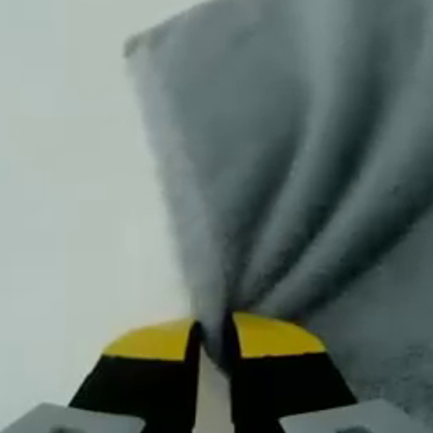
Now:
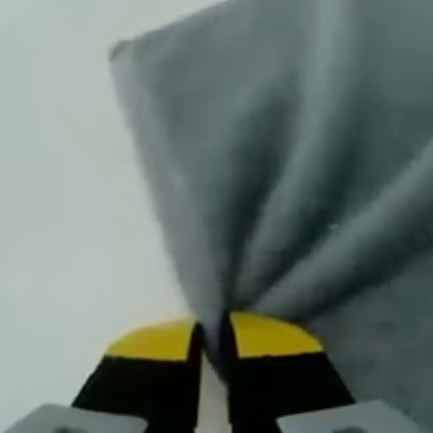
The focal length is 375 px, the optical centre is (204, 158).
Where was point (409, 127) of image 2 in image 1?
[231, 226]
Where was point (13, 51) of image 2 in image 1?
out of view
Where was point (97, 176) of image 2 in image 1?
out of view
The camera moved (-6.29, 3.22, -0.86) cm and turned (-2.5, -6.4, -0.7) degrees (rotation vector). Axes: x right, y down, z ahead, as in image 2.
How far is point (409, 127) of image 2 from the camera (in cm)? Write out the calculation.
Match in image 1: (231, 226)
Lens distortion: too large to triangulate
Estimated depth ≈ 14.3 cm
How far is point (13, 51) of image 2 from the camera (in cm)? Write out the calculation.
Match in image 1: out of view, so can't triangulate
Estimated depth ≈ 26.6 cm
